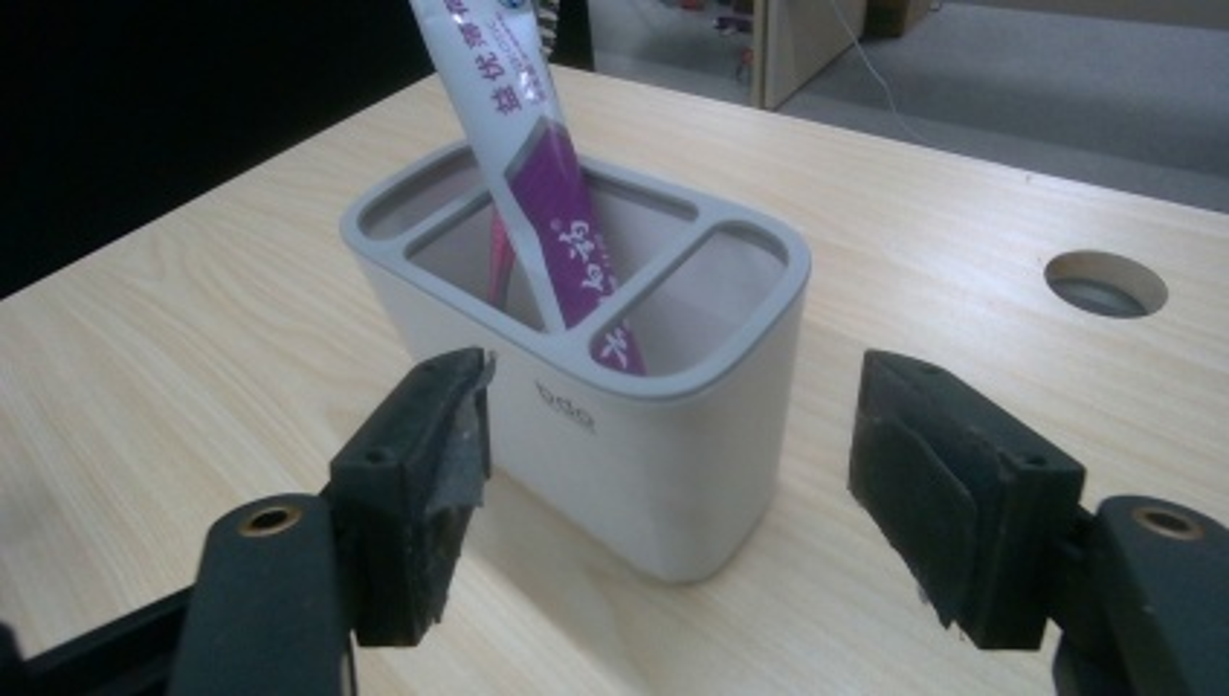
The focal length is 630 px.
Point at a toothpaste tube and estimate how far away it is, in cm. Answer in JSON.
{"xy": [479, 33], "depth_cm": 18.6}
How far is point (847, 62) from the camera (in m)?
1.898
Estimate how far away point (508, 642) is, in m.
0.221
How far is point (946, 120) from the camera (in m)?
1.618
